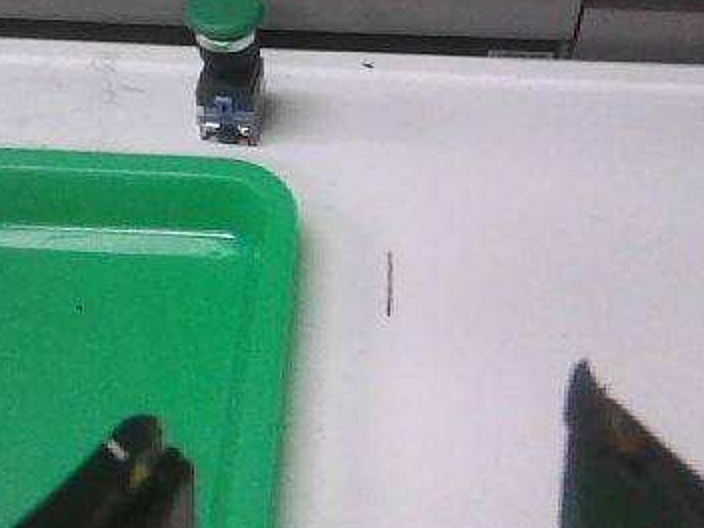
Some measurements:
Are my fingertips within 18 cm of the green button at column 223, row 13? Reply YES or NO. NO
